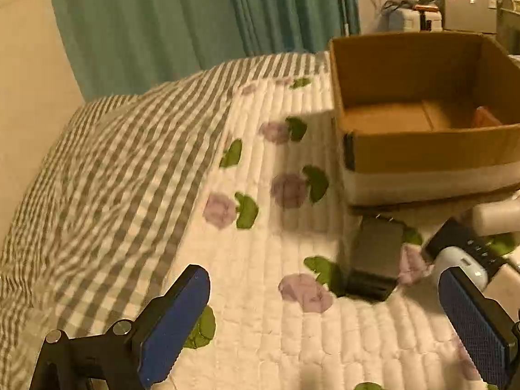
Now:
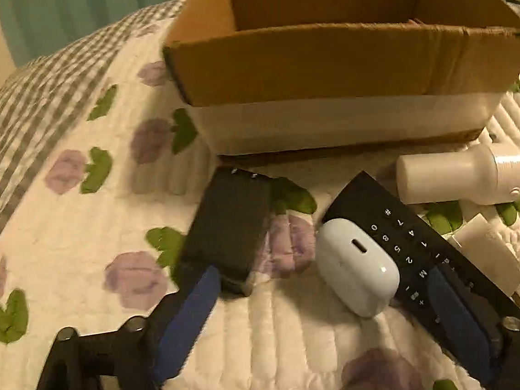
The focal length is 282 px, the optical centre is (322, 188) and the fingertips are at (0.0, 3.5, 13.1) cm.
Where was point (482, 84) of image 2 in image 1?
out of view
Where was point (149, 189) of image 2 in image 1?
[297, 228]
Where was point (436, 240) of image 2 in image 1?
[500, 258]
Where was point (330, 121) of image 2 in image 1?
[437, 184]
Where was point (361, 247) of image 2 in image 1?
[467, 262]
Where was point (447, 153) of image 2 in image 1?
[504, 201]
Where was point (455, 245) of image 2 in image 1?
[512, 262]
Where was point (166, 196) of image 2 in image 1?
[312, 233]
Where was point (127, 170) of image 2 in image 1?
[274, 213]
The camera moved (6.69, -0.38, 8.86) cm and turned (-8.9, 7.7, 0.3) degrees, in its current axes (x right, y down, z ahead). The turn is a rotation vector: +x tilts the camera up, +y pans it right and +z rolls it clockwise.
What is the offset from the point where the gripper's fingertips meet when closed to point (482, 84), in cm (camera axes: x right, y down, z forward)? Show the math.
Same point in image 1: out of view, so can't triangulate
Depth ≈ 14.7 cm
Right of the camera ≈ 10.0 cm
Down from the camera ≈ -6.5 cm
Offset = (right, down, depth) − fingertips = (10.0, -6.5, 14.7) − (0.0, 3.5, 13.1) = (10.0, -10.0, 1.6) cm
Between the fingers? no
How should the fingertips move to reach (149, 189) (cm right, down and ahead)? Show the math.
Same point in image 1: (297, 228)
Lens distortion: too large to triangulate
Depth ≈ 17.7 cm
Right of the camera ≈ -12.6 cm
Down from the camera ≈ 0.1 cm
Offset = (right, down, depth) − fingertips = (-12.6, 0.1, 17.7) − (0.0, 3.5, 13.1) = (-12.6, -3.4, 4.6) cm
Between the fingers? no
